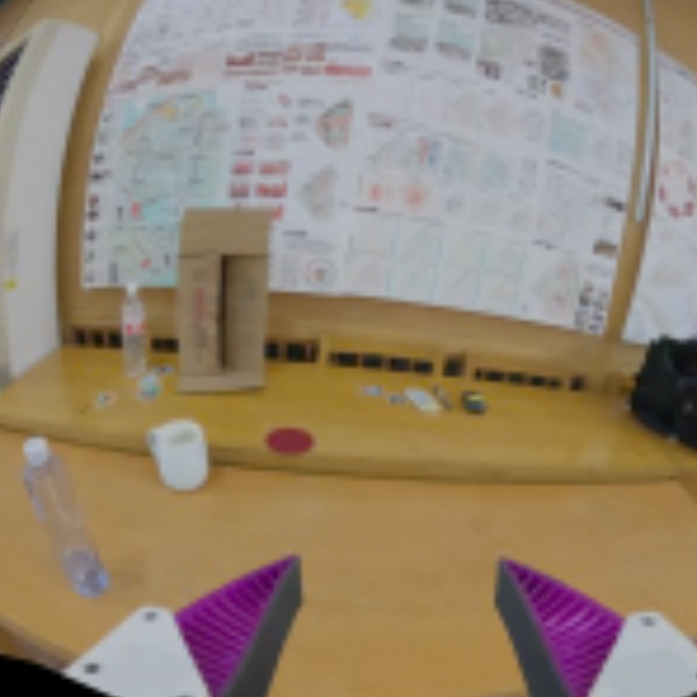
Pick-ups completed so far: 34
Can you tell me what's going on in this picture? A gripper with purple-lined fingers faces a wooden desk and ledge holding a mug, bottles, a cardboard box and small items, with large printed posters on the wall behind.
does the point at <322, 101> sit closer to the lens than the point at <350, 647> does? no
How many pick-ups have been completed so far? 34 pick-ups
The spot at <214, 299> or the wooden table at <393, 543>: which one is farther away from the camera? the spot at <214, 299>
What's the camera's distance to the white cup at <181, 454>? 0.616 metres
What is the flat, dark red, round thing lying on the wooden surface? It is a flat dark red disc that looks like a coaster.
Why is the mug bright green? It isn't green; the mug is white.
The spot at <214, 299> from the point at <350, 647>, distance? 0.765 metres
